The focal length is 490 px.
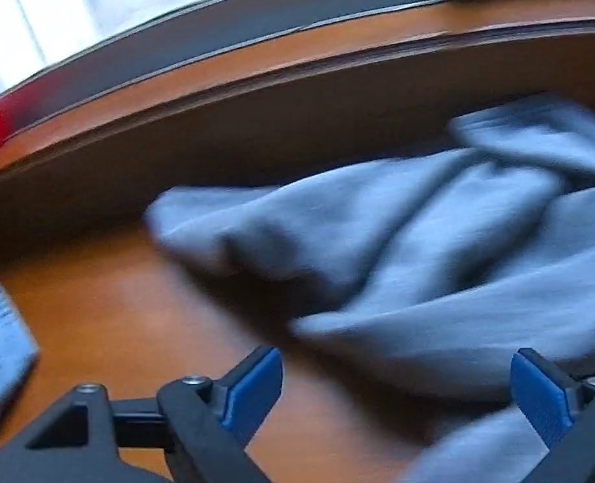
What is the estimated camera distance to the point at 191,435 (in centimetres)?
8.0

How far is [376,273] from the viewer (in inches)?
10.61

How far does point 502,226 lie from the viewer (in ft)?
0.836

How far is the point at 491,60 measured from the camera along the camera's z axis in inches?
13.48

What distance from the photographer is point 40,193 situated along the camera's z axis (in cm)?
48.6

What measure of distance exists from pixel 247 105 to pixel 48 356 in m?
0.269

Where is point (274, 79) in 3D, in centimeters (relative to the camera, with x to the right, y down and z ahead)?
(-2.2, -13.4, 38.9)

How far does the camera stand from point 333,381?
261 millimetres

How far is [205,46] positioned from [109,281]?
0.877ft

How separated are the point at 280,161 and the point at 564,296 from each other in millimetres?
295

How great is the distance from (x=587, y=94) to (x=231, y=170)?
323 mm

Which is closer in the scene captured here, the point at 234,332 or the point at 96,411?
the point at 96,411

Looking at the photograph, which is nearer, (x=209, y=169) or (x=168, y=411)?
(x=168, y=411)

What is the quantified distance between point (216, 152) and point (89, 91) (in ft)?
0.791

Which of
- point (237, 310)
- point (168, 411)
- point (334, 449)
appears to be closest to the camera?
point (168, 411)

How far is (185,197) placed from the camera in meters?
0.397

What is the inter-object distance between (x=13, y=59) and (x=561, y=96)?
67.3cm

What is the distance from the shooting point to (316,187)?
0.306 meters

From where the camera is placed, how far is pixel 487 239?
0.253m

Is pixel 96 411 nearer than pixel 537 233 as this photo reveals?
Yes

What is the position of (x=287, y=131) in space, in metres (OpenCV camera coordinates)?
(-0.011, -0.093, 0.410)

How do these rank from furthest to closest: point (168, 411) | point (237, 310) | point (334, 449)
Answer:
point (237, 310)
point (334, 449)
point (168, 411)

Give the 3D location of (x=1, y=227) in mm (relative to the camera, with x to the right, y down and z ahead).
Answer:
(-375, -16, 526)
